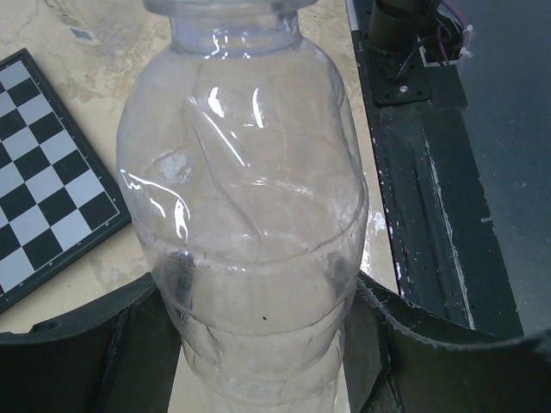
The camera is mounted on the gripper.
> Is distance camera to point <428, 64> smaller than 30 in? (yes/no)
Yes.
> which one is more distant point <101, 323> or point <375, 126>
Point <375, 126>.
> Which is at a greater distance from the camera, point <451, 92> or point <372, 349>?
Point <451, 92>.
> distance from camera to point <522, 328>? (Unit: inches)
Roughly 12.8 in.
